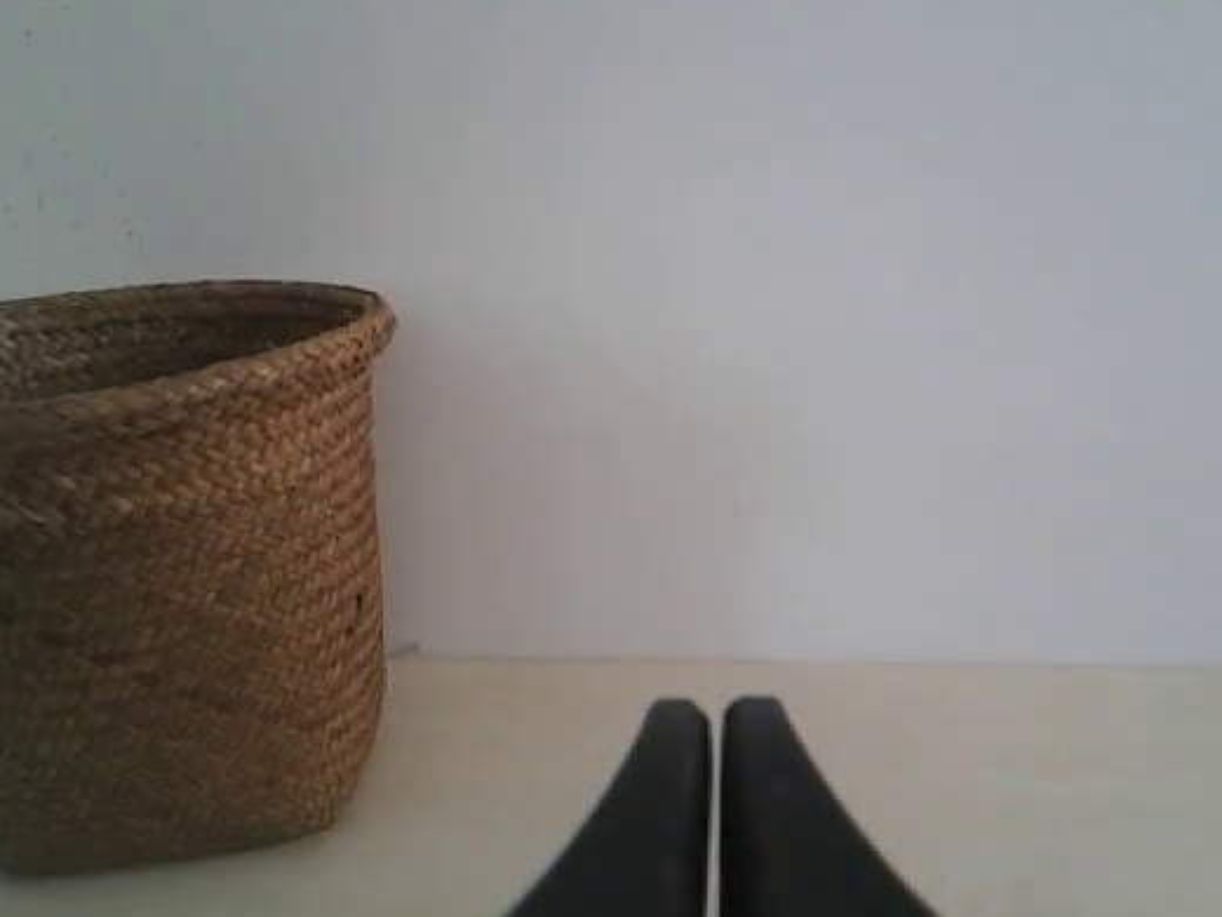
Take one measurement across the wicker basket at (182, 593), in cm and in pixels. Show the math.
True size ≈ 30.1 cm
Opposite edges: (187, 857), (188, 285)
Size in pixels = √((188 − 187)² + (857 − 285)²) = 572 px
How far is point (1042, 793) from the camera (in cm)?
59.1
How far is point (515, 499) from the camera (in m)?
0.694
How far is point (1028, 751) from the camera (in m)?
0.627
